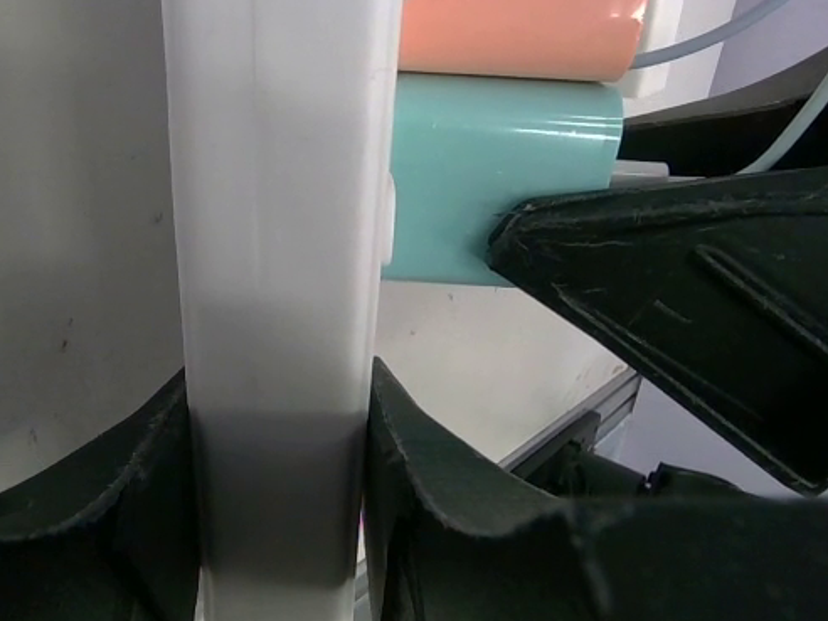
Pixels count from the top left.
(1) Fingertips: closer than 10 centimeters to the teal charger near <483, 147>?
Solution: Yes
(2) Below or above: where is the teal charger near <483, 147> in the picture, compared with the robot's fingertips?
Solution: Above
